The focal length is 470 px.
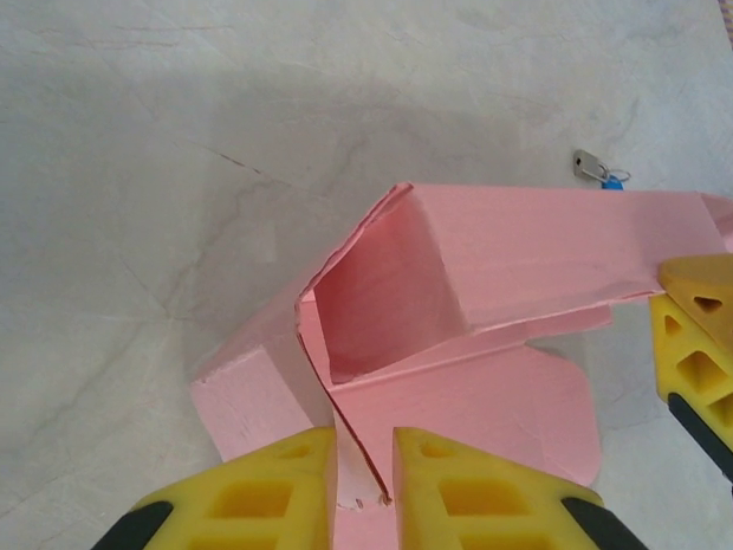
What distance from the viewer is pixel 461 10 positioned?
0.931 ft

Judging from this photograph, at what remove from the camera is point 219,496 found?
0.217 ft

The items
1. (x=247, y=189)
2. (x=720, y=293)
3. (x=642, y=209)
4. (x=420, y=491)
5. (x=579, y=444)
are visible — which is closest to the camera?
(x=420, y=491)

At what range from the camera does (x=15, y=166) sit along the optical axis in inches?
5.98

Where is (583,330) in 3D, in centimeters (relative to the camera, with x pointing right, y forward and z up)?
(13.8, 29.6, -3.5)

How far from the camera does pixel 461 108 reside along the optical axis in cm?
26.9

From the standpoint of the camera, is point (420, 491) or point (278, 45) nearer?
point (420, 491)

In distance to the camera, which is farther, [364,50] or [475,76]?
[475,76]

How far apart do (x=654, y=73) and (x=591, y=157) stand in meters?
0.150

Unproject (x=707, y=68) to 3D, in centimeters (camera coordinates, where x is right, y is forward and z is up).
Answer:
(34.6, 47.1, 21.0)

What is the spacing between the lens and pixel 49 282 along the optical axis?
0.152 m

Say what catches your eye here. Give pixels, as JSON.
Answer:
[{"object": "blue tag", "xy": [614, 183]}]

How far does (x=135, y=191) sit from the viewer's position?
170mm

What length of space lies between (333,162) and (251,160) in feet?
0.132

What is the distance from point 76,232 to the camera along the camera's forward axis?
158 millimetres

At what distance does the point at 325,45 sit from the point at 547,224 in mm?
159

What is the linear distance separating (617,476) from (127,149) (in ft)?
1.067

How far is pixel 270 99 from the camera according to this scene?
206 millimetres
